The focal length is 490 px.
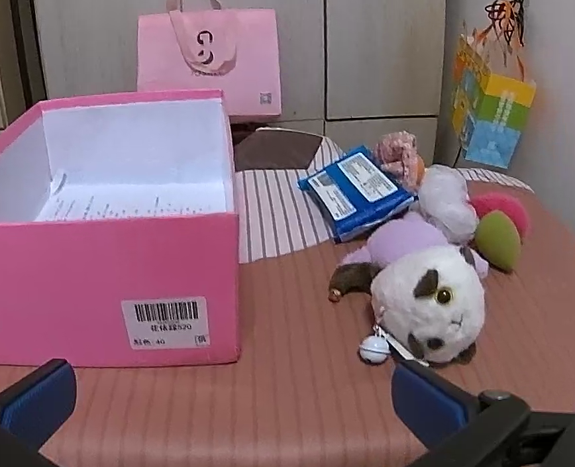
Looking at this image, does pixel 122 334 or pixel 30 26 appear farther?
pixel 30 26

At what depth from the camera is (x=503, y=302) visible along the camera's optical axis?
0.38 m

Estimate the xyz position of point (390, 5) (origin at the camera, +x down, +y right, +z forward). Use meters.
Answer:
(-0.586, 0.278, 1.167)

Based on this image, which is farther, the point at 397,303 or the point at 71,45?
the point at 71,45

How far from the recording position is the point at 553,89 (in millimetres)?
836

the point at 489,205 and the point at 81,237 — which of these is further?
the point at 489,205

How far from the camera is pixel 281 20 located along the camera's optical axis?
1.13 meters

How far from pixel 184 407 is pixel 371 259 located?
0.19m

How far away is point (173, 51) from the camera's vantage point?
3.356 feet

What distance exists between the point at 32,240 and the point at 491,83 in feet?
2.85

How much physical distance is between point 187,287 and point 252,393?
7.6 cm

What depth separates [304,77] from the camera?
3.980 ft

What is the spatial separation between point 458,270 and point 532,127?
793 mm

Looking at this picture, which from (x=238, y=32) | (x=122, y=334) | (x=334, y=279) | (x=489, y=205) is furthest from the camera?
(x=238, y=32)

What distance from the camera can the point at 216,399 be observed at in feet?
0.92

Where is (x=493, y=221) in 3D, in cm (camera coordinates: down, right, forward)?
(-1.1, 18.3, 41.3)

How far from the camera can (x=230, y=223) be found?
257mm

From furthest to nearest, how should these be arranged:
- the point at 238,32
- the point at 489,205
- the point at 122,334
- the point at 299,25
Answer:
the point at 299,25, the point at 238,32, the point at 489,205, the point at 122,334

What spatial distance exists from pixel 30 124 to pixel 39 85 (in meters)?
0.81

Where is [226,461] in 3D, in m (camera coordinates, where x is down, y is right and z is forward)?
(0.122, -0.030, 0.244)

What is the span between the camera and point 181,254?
10.27 inches

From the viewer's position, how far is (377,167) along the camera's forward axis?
49.1 centimetres

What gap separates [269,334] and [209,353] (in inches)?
2.08
